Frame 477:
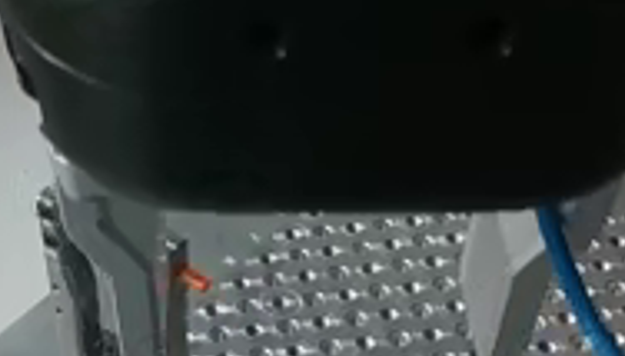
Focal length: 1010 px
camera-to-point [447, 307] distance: 0.421 metres.
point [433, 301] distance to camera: 0.423 metres.
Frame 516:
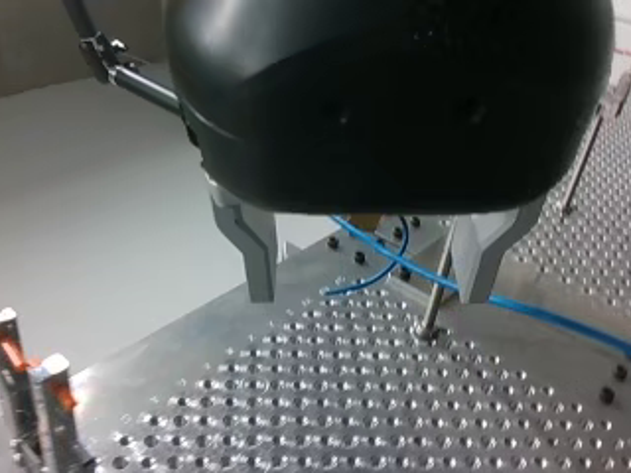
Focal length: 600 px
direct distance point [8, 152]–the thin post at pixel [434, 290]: 1.979 metres.
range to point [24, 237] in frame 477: 1.462 metres.
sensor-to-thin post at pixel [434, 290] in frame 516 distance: 0.420 metres.
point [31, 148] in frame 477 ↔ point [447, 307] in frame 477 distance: 1.332 metres.
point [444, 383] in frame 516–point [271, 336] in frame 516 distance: 0.123 metres.
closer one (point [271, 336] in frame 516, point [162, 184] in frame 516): Point [271, 336] in frame 516.
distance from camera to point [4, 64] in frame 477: 1.841 metres.
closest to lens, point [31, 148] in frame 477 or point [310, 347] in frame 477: Point [310, 347] in frame 477.
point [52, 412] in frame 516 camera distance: 0.156 metres.
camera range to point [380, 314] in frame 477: 0.414 metres.
